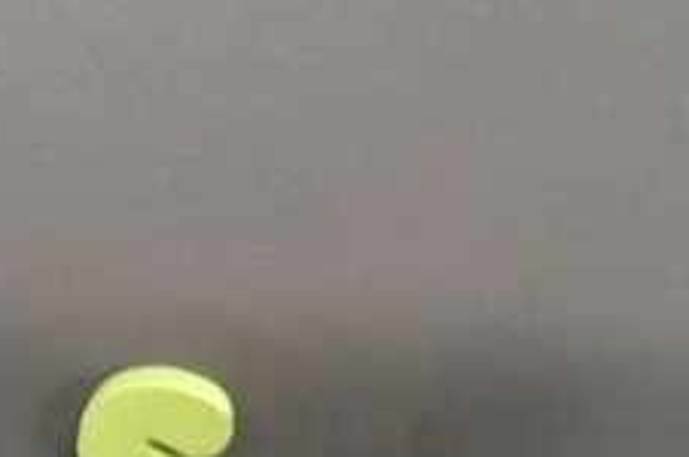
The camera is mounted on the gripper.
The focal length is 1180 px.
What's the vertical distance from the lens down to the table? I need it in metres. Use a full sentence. The lens's height over the table is 0.154 m.
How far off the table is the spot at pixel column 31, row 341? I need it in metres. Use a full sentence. The spot at pixel column 31, row 341 is 0.000 m above the table.
